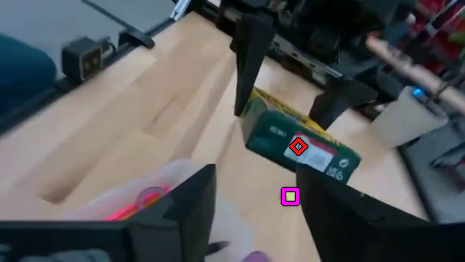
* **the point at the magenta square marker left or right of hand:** Right
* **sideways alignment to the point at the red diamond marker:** Right: 2.8 centimetres
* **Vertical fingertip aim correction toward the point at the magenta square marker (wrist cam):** Down
